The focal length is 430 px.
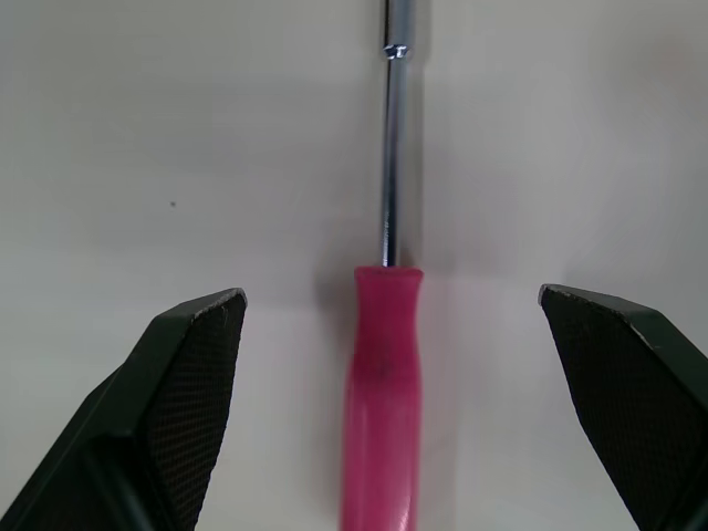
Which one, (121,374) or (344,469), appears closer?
(121,374)

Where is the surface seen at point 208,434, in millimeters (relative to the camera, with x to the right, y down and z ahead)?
(-26, 29, 75)

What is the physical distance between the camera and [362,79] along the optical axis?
4.64 inches

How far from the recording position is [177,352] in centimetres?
6.5

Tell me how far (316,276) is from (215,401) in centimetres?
5.0

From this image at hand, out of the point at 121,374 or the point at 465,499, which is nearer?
the point at 121,374

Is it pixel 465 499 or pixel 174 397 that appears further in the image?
pixel 465 499

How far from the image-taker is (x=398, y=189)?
0.118 metres

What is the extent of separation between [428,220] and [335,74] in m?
0.047

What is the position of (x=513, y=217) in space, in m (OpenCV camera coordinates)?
(0.043, -0.013, 0.117)

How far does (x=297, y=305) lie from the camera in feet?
0.401

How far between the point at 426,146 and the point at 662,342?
0.074 meters

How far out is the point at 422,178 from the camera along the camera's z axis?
11.8 cm

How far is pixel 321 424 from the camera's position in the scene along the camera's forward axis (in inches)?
4.82

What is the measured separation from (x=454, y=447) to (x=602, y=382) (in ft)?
0.177

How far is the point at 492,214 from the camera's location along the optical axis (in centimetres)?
11.8

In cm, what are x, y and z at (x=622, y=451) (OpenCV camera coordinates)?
(4.5, 3.1, 7.2)

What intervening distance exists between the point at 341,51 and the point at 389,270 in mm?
61

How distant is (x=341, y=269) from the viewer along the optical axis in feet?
0.398

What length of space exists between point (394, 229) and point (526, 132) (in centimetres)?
4.4

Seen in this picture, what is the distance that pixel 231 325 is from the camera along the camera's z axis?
0.092m
